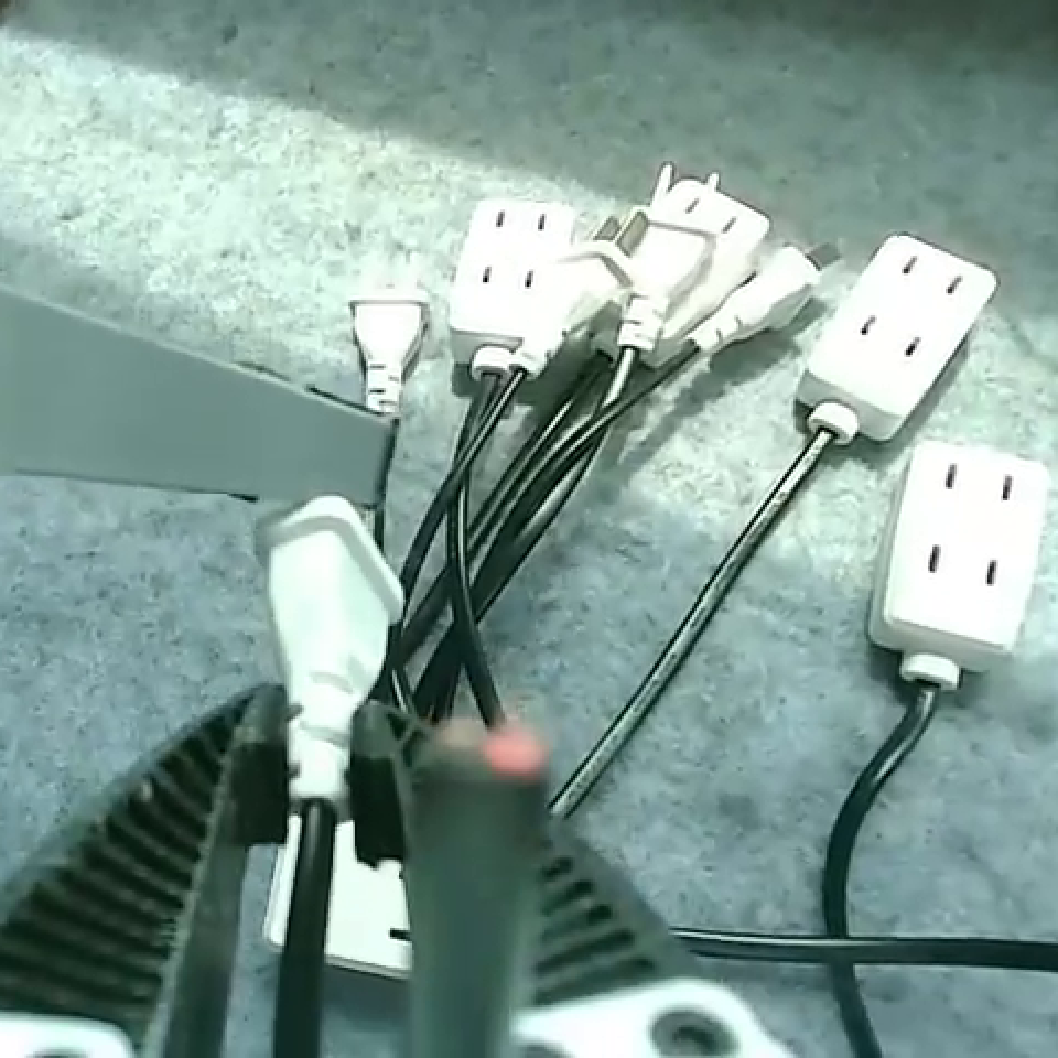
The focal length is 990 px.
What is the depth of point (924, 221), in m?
0.292
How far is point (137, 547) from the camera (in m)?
0.281
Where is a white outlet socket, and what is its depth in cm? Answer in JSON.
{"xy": [516, 241], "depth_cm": 28.4}
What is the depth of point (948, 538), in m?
0.228
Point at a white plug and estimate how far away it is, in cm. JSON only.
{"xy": [957, 560], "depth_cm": 22.6}
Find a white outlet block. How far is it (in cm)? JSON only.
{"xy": [364, 942], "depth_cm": 21.3}
